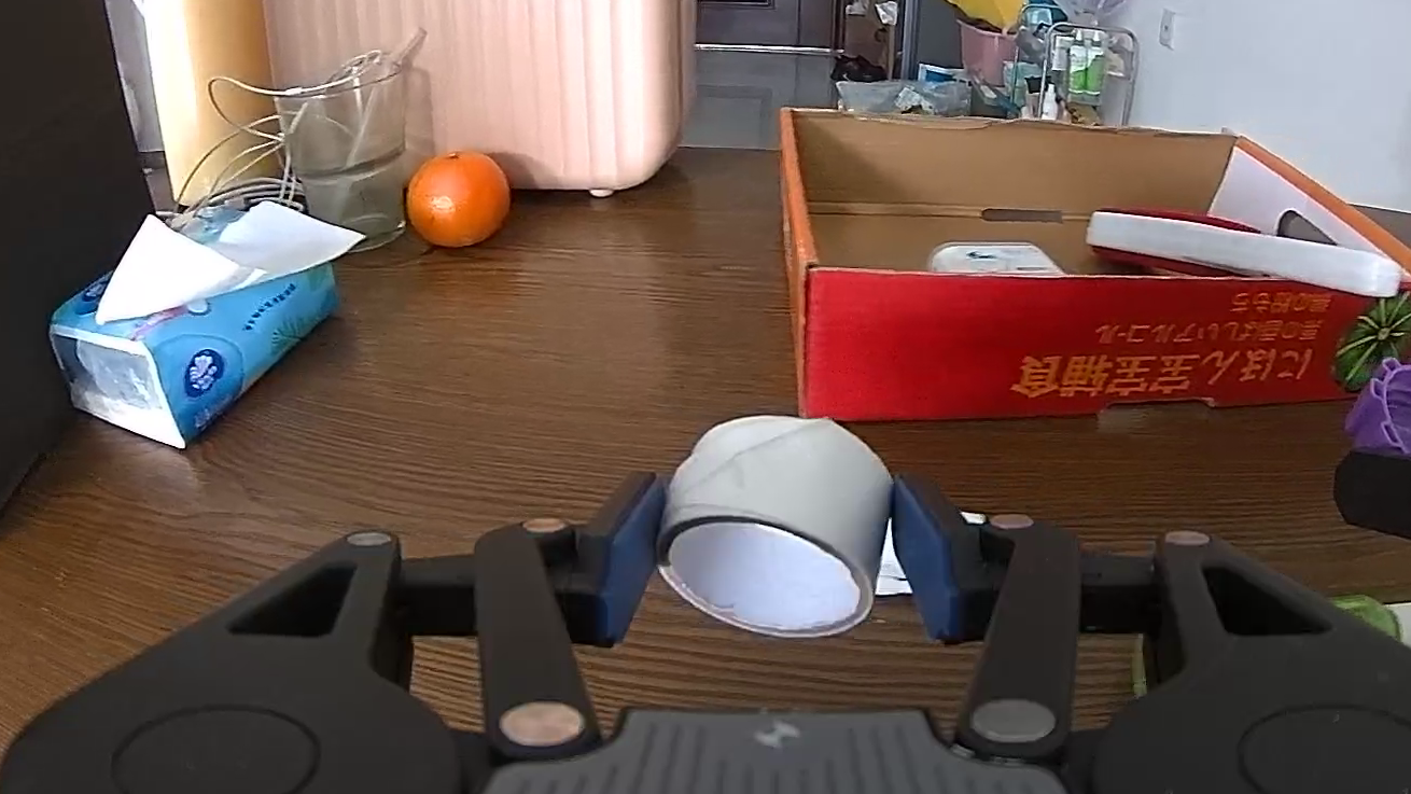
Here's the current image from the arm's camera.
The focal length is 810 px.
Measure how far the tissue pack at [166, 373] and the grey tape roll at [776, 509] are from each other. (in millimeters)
Close to 292 mm.
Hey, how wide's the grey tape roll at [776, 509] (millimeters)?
About 39 mm across.
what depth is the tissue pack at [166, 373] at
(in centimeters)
Depth: 26.7 cm.
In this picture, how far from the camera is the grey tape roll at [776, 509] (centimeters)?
Looks like 13.1 cm.
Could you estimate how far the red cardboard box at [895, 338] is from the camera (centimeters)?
It's about 30.5 cm away.
